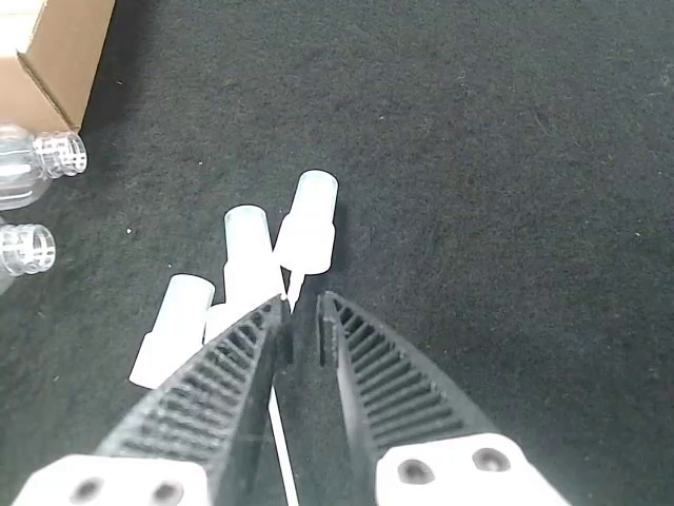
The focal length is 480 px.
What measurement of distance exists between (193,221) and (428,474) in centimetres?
16.6

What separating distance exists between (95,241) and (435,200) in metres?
0.154

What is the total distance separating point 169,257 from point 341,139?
0.327ft

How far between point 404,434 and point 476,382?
0.348ft

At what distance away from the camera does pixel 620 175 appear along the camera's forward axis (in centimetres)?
22.4

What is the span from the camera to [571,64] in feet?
0.841

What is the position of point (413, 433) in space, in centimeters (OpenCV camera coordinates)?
(1.5, 3.4, 8.7)

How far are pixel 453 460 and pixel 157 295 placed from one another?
0.504 feet

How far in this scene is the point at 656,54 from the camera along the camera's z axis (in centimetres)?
25.8

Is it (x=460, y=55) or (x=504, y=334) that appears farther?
(x=460, y=55)

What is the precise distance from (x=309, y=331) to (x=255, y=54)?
0.162 m

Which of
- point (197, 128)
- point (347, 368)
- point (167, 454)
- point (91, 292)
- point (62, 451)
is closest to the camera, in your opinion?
point (167, 454)

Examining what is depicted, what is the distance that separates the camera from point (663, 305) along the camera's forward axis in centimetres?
19.6

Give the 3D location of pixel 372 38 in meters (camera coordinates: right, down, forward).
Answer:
(0.023, -0.117, 0.269)

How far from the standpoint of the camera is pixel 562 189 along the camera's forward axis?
22.2 cm

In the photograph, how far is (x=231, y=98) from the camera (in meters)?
0.250

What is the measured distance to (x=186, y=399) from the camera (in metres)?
0.095

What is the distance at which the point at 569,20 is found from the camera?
27.2 centimetres

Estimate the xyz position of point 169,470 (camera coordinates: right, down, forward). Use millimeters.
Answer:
(-26, 35, 76)

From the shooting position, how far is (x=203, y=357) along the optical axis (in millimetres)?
106

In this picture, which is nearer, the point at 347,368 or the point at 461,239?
the point at 347,368

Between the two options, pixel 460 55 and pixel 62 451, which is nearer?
pixel 62 451

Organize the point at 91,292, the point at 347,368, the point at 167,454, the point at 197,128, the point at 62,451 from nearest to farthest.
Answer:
1. the point at 167,454
2. the point at 347,368
3. the point at 62,451
4. the point at 91,292
5. the point at 197,128
